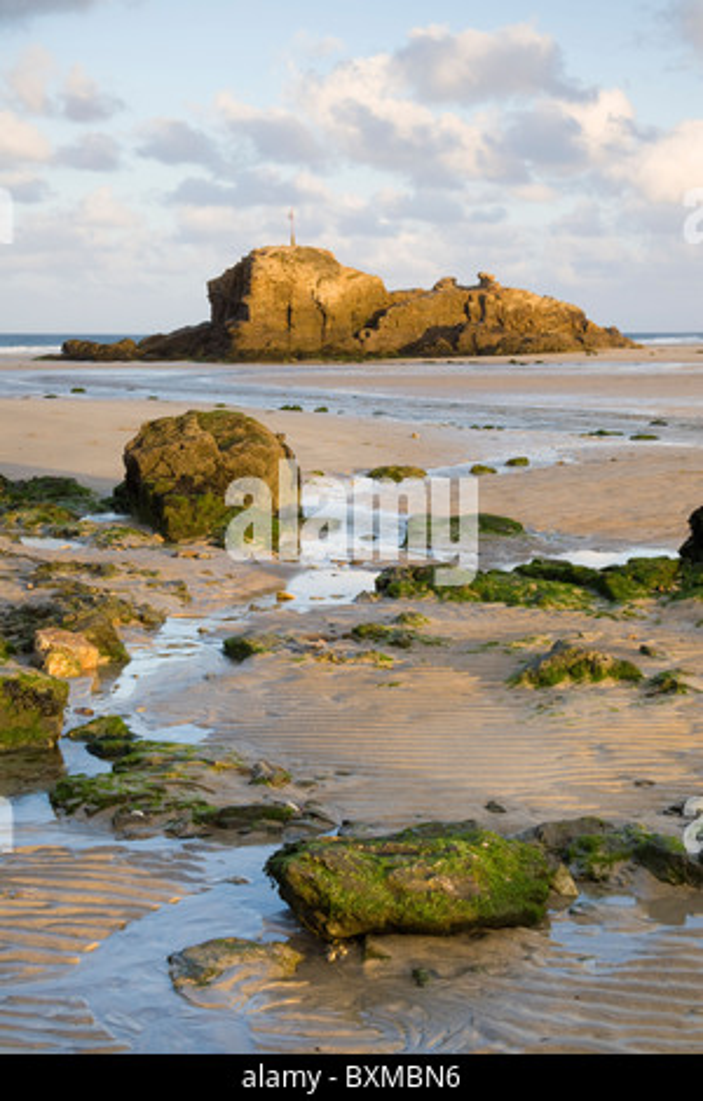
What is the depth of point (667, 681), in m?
7.371
